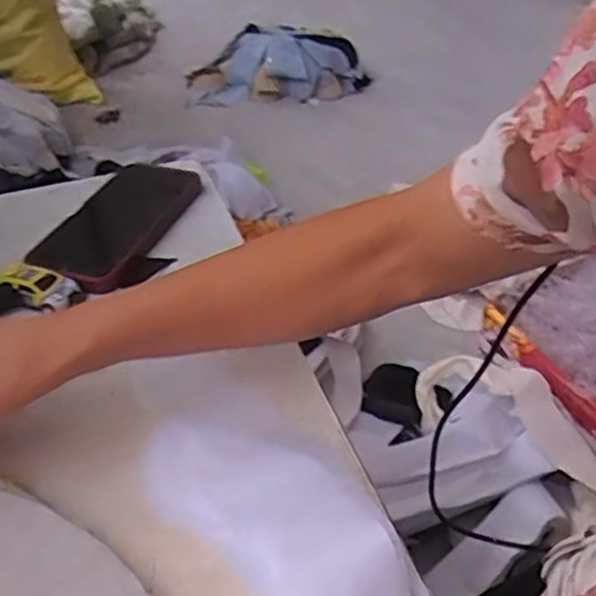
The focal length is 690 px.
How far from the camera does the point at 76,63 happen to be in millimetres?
1796

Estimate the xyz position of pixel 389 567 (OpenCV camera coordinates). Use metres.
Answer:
(0.042, 0.124, 0.321)

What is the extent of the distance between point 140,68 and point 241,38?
16.39 inches

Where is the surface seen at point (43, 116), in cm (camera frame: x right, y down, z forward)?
(-55.8, -39.8, 150.6)

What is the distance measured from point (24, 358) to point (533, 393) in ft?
2.21

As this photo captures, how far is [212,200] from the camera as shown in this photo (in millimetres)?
606

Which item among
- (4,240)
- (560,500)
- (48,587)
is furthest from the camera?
(560,500)

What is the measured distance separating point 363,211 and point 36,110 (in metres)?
1.30

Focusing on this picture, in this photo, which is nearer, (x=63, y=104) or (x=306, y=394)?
(x=306, y=394)

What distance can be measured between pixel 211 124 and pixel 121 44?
1.969ft

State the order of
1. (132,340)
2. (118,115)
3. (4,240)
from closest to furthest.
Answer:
(132,340) → (4,240) → (118,115)

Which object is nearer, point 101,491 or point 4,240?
point 101,491

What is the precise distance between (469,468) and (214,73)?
1.31 metres

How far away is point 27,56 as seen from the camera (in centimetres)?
168.3

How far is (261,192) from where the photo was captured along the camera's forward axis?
1.33 meters

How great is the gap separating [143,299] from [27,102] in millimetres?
1287

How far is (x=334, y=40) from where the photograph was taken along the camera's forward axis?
1750mm

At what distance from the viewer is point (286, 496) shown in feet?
1.21

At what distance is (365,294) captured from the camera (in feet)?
1.33

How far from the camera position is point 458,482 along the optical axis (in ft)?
2.53

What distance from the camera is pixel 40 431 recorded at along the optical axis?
41.1cm

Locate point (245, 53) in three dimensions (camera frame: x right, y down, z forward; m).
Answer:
(-0.132, -0.615, 1.726)

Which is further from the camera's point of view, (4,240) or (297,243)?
(4,240)
